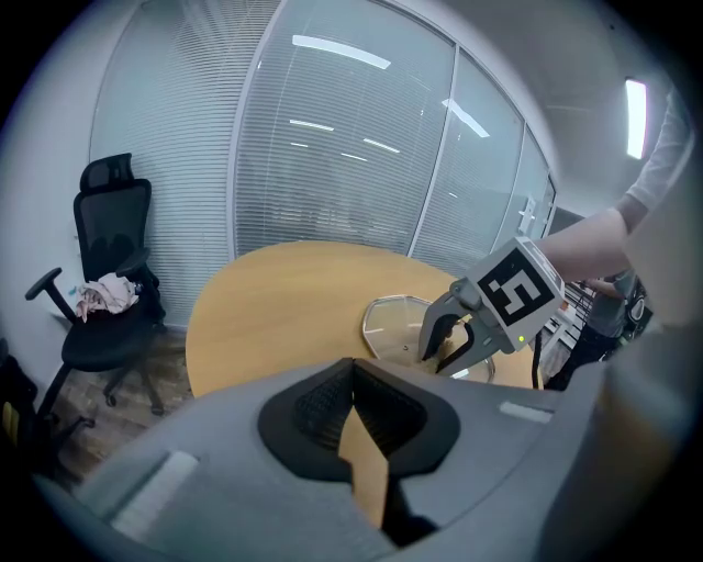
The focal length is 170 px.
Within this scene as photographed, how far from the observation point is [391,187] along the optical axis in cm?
87.9

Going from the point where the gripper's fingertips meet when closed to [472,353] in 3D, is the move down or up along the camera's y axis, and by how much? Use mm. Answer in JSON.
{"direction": "down", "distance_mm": 39}

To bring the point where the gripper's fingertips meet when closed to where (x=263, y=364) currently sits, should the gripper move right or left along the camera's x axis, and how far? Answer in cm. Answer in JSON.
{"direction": "left", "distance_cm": 13.4}

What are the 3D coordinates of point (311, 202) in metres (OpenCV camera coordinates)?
(-0.203, -0.390, 0.804)

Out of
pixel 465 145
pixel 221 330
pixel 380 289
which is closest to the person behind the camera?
pixel 221 330

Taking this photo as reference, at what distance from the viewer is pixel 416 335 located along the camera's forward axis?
32.9 cm

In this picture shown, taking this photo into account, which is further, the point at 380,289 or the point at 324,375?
the point at 380,289

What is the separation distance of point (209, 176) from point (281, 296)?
0.773 meters

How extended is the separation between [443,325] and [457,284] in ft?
0.237

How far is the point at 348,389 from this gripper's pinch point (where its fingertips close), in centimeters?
2.6

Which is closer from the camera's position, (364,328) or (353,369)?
(353,369)

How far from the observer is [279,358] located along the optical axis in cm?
22.5

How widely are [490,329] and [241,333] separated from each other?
358 millimetres

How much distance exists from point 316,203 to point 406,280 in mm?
596

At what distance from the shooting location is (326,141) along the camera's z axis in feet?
2.208

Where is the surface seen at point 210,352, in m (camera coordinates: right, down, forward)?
(-0.212, 0.114, 0.194)

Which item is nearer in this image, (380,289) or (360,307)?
(360,307)

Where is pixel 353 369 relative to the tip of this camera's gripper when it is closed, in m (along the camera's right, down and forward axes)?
(-0.006, 0.007, -0.008)

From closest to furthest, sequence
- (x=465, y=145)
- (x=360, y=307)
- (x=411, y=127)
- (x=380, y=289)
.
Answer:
(x=360, y=307), (x=380, y=289), (x=411, y=127), (x=465, y=145)

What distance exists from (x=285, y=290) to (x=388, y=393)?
36.3 cm

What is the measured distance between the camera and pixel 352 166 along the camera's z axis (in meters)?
0.768

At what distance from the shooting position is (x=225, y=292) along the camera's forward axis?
0.324 metres

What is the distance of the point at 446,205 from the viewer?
3.387ft

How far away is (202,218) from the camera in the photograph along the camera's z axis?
0.659 m

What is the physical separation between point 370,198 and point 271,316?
827mm

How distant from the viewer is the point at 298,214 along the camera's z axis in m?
0.815

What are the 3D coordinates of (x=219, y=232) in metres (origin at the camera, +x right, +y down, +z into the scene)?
(-0.687, -0.239, 0.719)
